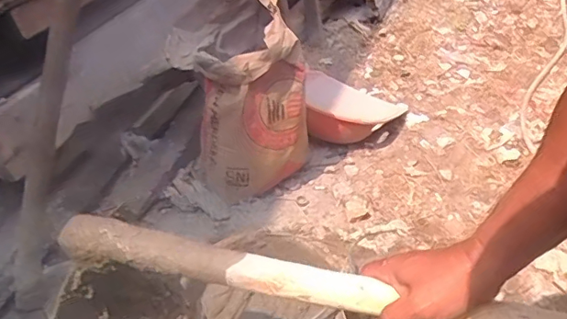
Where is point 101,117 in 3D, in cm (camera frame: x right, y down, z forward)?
(-46.4, -10.8, 133.5)

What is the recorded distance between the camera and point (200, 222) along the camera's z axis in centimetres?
138.8

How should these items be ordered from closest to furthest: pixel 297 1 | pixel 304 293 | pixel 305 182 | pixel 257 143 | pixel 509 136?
pixel 304 293
pixel 257 143
pixel 305 182
pixel 509 136
pixel 297 1

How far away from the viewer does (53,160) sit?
1.286 m

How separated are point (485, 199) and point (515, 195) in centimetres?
109.3

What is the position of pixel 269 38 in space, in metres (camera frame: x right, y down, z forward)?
(-0.033, -0.282, 1.203)

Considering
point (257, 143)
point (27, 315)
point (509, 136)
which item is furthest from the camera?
point (509, 136)

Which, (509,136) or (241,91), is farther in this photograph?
(509,136)

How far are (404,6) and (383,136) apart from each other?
45.30 inches

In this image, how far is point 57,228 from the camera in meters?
1.313

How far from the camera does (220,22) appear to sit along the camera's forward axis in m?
1.424

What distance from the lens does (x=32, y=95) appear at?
1.210 metres

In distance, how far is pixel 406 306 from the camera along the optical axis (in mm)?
473

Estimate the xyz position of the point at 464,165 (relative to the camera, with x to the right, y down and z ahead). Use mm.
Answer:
(561, 17, 1595)

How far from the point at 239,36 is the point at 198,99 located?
9.69 inches

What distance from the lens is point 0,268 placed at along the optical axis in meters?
1.169

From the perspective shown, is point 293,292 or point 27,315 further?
point 27,315

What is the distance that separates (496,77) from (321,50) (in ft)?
2.329

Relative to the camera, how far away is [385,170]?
1570 millimetres

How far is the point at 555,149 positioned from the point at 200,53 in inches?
37.99

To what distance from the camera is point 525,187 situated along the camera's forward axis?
1.434ft

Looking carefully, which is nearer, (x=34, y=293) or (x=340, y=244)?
(x=34, y=293)

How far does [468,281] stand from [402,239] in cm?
91.7
